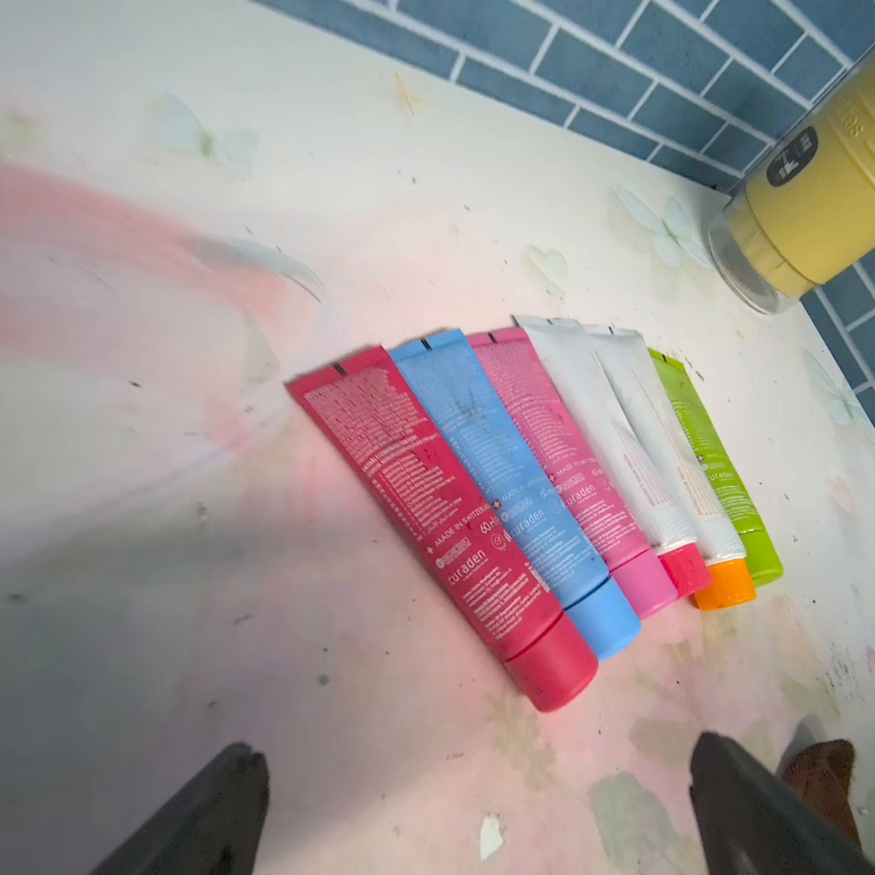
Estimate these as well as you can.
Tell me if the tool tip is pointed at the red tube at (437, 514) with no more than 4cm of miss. yes
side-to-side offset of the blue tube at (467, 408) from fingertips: left by 0.6cm
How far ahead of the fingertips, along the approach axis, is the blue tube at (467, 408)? 13.9cm
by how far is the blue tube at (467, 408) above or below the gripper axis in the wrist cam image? up by 0.9cm
